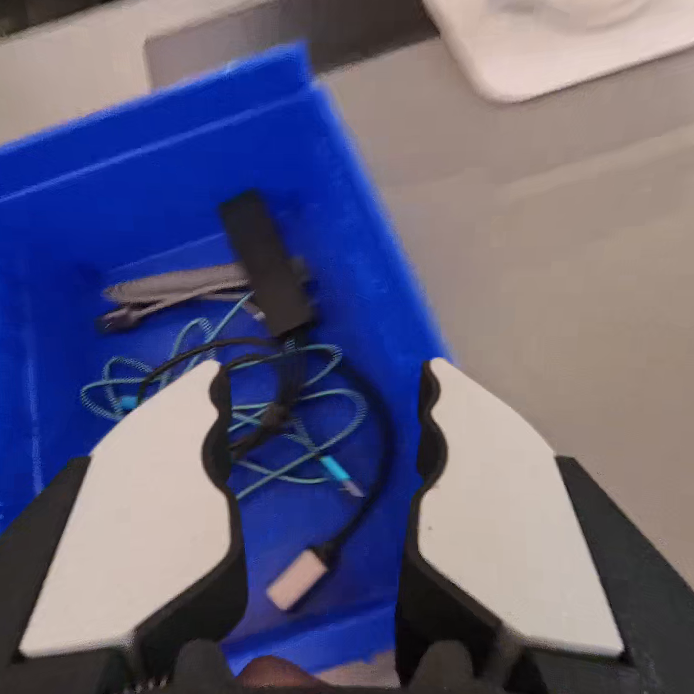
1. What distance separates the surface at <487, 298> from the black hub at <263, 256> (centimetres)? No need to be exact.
The distance is about 14 cm.
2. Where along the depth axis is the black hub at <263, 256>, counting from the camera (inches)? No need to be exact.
It's about 12 in away.
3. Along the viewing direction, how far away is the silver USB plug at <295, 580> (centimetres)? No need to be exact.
The silver USB plug at <295, 580> sits about 23 cm away.
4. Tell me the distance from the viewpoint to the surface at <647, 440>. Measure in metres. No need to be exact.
0.26 m or so.
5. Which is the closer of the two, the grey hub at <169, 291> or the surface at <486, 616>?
Going with the surface at <486, 616>.
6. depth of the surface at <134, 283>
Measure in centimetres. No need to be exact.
I'd estimate 32 cm.
